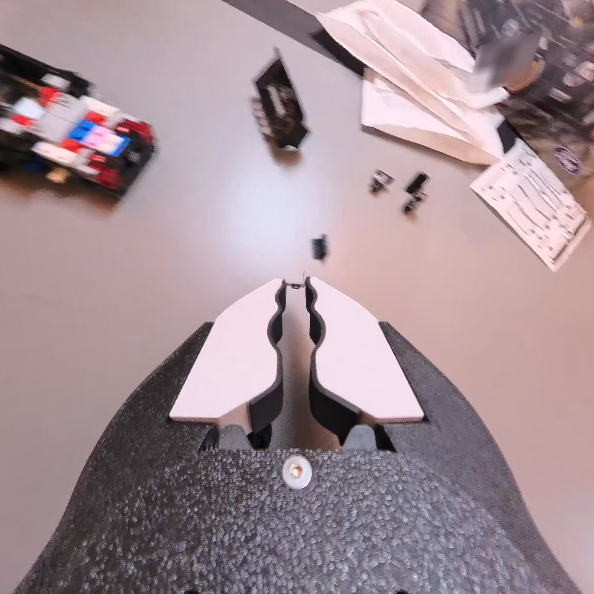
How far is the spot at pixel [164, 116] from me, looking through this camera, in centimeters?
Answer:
about 18.6 cm
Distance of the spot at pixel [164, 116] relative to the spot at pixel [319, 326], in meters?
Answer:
about 0.201 m
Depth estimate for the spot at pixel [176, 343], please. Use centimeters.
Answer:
about 14.6 cm
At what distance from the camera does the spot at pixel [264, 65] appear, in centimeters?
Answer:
about 22.1 cm
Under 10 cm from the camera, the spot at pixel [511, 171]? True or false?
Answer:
false
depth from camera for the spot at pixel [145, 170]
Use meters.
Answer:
about 0.171 m
